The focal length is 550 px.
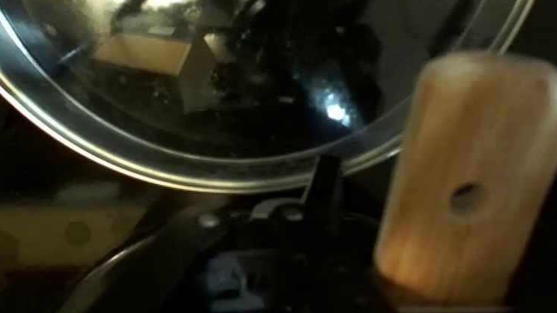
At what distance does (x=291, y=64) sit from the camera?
8.44 inches

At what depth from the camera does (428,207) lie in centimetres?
9.4

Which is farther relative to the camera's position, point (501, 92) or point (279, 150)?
point (279, 150)

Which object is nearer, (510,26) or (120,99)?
(510,26)

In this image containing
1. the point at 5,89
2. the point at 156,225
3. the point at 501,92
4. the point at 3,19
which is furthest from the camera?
the point at 156,225

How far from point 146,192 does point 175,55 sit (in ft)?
0.189

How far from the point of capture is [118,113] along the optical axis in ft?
0.721

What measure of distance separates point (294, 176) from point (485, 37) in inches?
3.37

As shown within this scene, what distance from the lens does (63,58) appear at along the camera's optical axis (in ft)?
0.699

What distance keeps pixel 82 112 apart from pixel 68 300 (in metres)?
0.083

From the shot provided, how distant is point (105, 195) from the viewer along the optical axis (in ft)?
0.744

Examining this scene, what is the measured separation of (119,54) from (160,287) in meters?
0.135

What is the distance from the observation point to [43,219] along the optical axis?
229mm

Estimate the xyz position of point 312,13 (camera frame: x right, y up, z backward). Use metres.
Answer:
(0.013, 0.055, -0.210)

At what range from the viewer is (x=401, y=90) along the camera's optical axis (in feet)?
0.711

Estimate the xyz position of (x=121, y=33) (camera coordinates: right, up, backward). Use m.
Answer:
(-0.060, 0.048, -0.211)

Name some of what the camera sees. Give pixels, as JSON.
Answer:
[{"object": "glass-lidded pan", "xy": [175, 97]}]

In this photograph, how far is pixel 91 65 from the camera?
0.703ft
